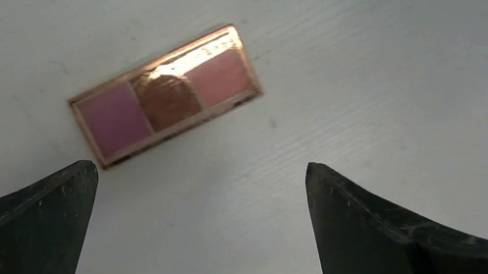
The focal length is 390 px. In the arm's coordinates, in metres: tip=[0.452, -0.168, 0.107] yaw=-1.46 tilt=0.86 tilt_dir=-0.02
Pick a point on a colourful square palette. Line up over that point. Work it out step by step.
Colourful square palette: pixel (143, 107)
Where the gripper would land: (185, 151)
Offset right in the image ≈ -0.025 m
Offset up in the image ≈ 0.027 m
Image right, in the arm's axes = (cos(yaw), sin(yaw)) = (cos(-1.46), sin(-1.46)) = (0.111, -0.994)
Image up, in the arm's axes = (-sin(yaw), cos(yaw)) = (0.994, 0.111)
Move = offset right · image right + offset up · image up = -0.025 · (0.111, -0.994) + 0.027 · (0.994, 0.111) = (0.024, 0.028) m
New position = tip + move = (0.452, -0.168) + (0.024, 0.028) = (0.476, -0.140) m
Distance to move = √(0.024² + 0.028²) = 0.037 m
Lined up to begin with (within 0.02 m)? 0.037 ≥ 0.02, so no
